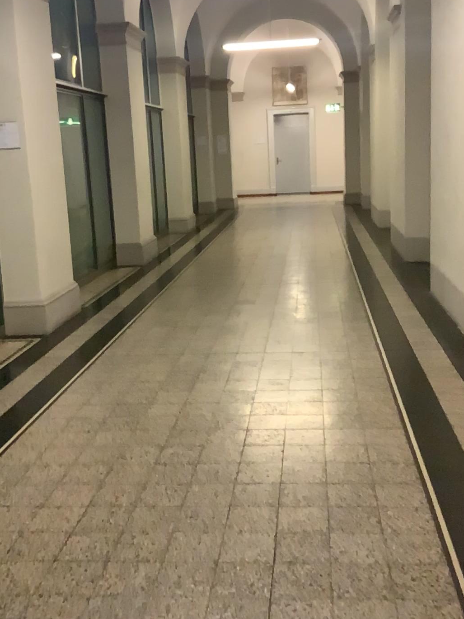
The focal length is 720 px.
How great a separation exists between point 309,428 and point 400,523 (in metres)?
1.00

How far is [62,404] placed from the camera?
14.0ft

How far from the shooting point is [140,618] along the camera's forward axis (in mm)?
2362

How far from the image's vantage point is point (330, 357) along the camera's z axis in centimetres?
487

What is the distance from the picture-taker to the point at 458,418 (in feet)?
12.3

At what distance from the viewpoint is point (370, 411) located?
12.9 feet

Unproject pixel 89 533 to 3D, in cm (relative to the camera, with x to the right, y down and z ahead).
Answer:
(-55, 86, 288)

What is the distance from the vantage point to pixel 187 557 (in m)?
2.68

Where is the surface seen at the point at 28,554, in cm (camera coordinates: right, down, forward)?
(-75, 90, 276)

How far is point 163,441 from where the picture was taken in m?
3.70

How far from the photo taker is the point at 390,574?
250 centimetres

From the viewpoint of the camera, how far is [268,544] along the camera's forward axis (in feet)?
8.96

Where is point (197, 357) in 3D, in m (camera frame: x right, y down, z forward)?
(-0.24, 0.33, 5.01)
